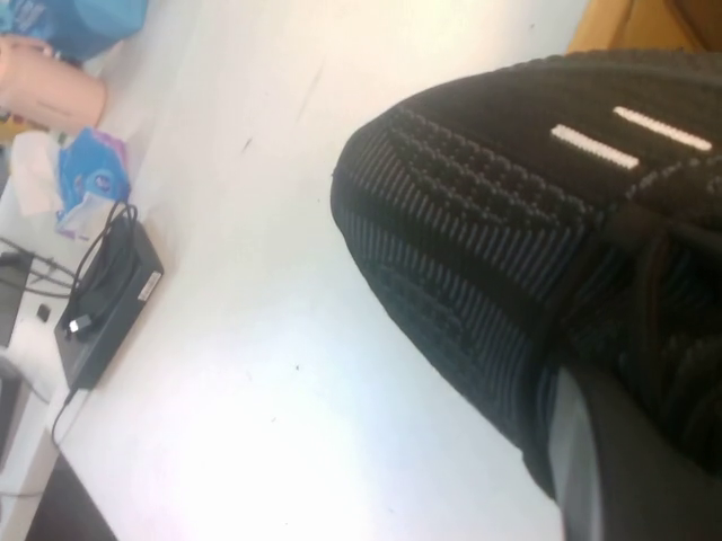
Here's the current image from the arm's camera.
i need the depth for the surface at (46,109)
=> 1.03 metres or so.
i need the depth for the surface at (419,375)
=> 0.48 metres or so.
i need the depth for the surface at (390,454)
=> 0.48 metres or so.
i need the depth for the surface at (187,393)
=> 0.68 metres or so.
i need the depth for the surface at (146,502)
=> 0.67 metres or so.
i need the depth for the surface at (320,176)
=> 0.63 metres or so.
